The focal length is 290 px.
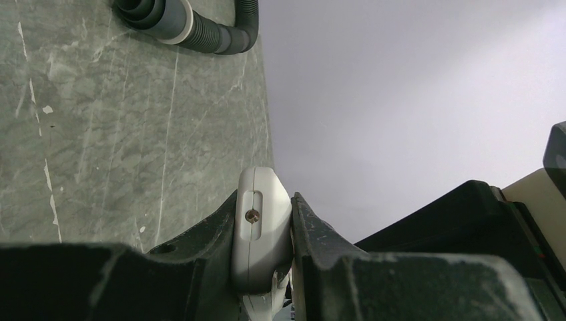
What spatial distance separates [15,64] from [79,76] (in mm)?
47

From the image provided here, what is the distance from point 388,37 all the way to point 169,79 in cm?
58.7

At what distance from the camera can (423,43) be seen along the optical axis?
2.327 feet

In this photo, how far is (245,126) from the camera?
0.612 m

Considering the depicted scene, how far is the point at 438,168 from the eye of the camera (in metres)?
0.739

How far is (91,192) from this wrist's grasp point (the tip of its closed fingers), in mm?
187

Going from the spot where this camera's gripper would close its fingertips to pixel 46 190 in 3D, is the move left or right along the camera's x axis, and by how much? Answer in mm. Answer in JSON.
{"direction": "left", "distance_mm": 169}

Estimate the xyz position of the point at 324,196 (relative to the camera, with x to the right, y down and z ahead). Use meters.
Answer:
(0.118, 0.097, 0.813)

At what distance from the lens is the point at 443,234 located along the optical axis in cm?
15.4

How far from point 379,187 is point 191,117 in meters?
0.553

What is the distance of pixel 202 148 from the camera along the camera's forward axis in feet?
1.424

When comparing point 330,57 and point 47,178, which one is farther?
point 330,57

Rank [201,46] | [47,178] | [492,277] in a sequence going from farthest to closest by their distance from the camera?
[201,46]
[47,178]
[492,277]

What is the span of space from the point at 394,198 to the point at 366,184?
82 mm

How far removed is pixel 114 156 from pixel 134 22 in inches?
5.25

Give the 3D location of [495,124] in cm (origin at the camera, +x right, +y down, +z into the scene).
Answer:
(52.4, -9.2, 70.0)

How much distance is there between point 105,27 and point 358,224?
718mm

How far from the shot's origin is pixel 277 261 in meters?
0.093

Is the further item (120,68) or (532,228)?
(120,68)

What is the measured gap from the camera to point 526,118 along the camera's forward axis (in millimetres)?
686

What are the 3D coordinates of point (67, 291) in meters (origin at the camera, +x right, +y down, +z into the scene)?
(-0.023, 0.014, 0.030)

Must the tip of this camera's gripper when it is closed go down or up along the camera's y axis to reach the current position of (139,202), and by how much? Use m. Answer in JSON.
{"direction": "down", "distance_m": 0.024}

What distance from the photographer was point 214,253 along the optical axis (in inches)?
2.87

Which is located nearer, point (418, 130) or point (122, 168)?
point (122, 168)

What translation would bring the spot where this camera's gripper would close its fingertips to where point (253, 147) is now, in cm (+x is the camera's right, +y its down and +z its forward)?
(-5.8, -5.1, 50.2)

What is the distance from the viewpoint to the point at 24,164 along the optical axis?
0.653ft

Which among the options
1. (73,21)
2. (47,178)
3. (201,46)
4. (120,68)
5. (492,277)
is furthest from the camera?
(201,46)
